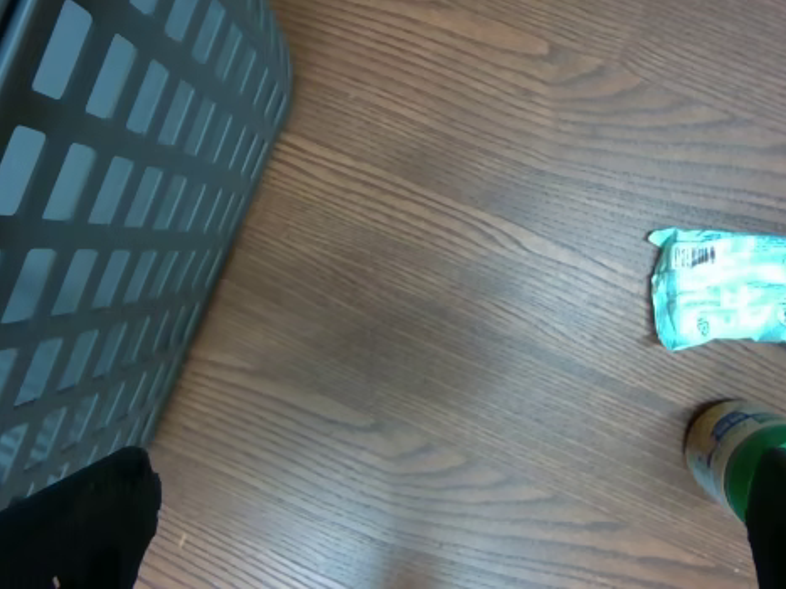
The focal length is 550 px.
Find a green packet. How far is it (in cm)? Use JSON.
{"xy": [744, 285], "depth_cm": 33.8}
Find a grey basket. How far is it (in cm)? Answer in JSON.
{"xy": [59, 244], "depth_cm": 18.1}
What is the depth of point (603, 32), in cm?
36.8
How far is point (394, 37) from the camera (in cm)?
37.8
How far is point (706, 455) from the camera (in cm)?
33.4
